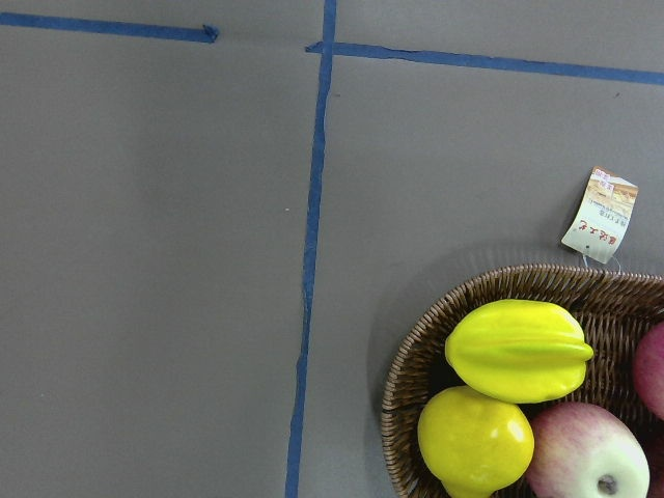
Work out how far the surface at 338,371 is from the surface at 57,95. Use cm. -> 31.2 cm.
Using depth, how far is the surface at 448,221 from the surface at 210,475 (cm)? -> 28.0 cm.
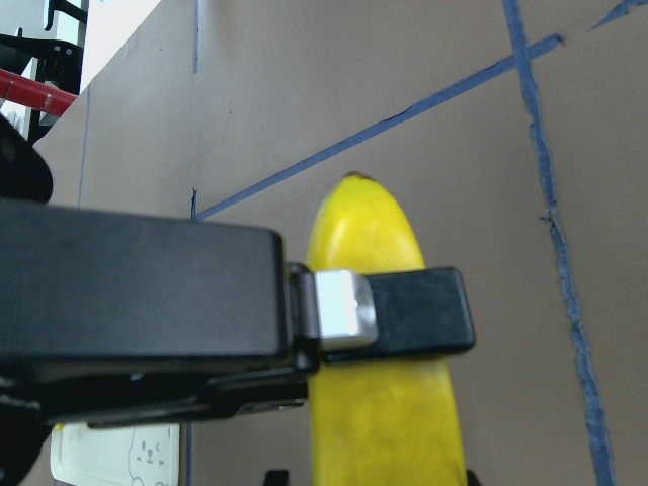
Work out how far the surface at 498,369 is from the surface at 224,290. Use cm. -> 24.4 cm.
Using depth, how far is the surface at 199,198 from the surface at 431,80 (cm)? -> 31.8 cm.
